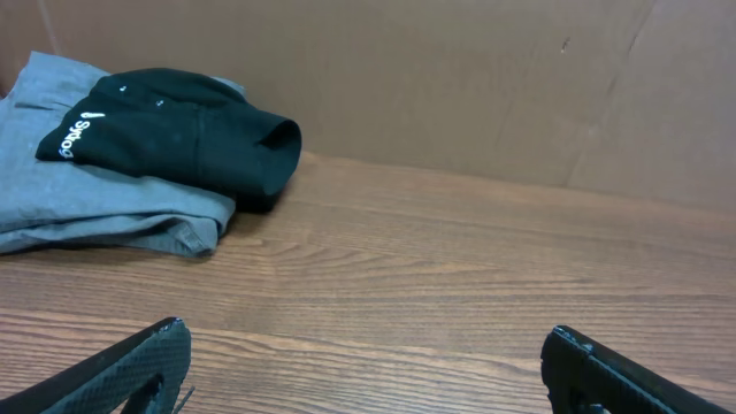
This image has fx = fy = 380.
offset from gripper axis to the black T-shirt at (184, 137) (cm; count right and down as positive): [-18.8, 3.0]
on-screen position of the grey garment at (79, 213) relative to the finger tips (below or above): above
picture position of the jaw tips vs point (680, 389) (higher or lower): higher
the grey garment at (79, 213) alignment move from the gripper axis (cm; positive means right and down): [-24.5, 7.0]
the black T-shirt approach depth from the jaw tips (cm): 30.0
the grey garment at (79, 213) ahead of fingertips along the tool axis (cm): 20.8
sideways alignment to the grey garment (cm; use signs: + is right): -24.5
